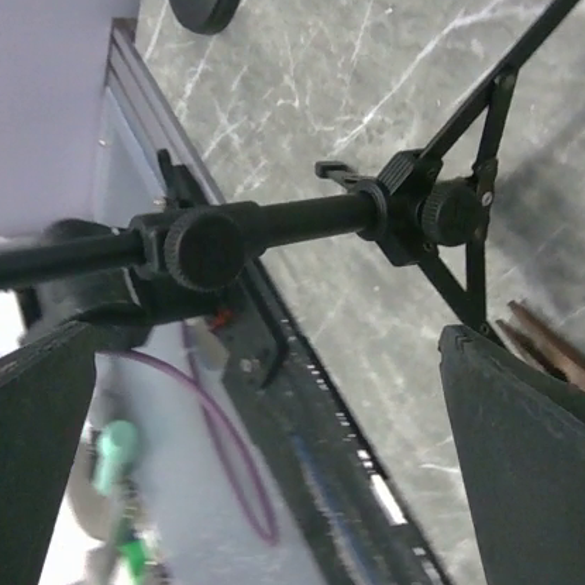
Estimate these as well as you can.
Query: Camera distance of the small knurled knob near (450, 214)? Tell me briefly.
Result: Close to 209 mm.
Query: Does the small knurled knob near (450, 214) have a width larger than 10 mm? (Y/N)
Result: Y
